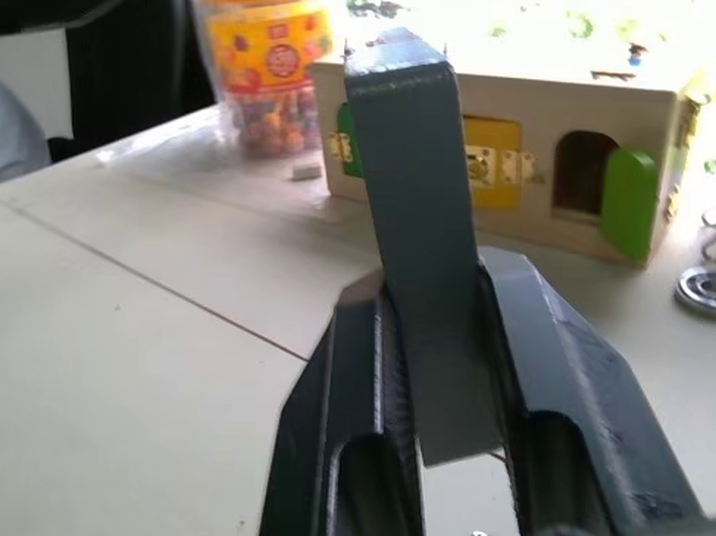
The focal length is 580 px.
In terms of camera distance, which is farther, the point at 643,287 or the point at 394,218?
the point at 643,287

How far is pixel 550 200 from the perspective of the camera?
0.383 metres

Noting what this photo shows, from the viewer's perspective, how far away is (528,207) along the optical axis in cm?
39.6

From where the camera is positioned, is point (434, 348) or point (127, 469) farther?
point (127, 469)

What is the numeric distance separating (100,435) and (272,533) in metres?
0.256

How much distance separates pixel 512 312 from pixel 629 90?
300mm

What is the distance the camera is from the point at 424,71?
0.261ft

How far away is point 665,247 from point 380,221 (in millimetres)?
363

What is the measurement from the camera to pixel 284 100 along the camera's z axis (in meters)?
0.596

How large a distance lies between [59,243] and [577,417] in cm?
51.0

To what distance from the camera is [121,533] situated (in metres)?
0.240

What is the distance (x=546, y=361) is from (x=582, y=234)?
1.116ft

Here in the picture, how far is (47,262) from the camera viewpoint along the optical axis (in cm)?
46.0

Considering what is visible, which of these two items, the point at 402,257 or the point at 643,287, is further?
the point at 643,287

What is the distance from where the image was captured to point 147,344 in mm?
348

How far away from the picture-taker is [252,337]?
0.351 metres

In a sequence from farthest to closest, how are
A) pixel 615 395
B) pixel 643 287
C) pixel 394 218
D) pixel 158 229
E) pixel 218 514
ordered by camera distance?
pixel 158 229 → pixel 643 287 → pixel 218 514 → pixel 394 218 → pixel 615 395

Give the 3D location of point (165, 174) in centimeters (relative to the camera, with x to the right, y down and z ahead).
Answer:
(-20.0, -9.8, 59.9)

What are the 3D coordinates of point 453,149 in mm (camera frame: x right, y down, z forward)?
(14, -17, 81)

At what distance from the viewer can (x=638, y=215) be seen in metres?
0.341

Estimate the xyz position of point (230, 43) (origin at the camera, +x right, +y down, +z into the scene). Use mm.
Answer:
(-129, -227, 574)

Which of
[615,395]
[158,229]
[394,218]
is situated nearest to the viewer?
[615,395]
